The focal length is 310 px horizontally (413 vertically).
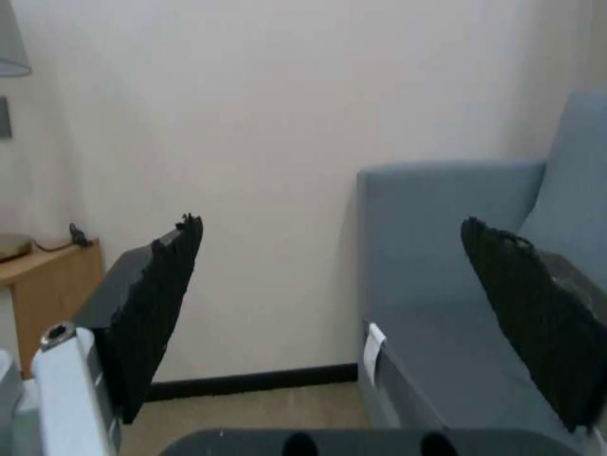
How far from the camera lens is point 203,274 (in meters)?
1.023

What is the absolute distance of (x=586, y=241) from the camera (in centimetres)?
65.4

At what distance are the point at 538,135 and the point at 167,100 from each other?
1.259m

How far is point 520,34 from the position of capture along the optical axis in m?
1.032

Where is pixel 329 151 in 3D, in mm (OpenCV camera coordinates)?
(83, -187, 1021)

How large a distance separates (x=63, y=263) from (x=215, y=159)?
1.504 feet

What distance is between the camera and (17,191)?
95.1 centimetres

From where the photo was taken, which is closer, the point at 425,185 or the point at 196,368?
the point at 425,185

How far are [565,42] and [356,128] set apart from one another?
0.752m

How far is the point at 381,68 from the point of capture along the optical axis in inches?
39.65

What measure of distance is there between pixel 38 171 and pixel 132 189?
27.9cm

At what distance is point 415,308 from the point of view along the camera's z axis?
0.818 meters

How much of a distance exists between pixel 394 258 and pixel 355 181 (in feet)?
0.834

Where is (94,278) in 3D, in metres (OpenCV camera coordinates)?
(-0.639, 0.121, 0.932)

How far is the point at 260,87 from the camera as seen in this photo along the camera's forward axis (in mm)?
981

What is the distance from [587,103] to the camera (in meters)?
0.783

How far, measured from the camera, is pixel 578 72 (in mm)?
1065

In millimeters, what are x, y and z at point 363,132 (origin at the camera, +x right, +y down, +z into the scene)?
(197, -233, 1024)

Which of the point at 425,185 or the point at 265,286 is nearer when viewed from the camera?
the point at 425,185

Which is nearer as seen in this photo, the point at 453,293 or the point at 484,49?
the point at 453,293

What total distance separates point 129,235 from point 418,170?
0.914m
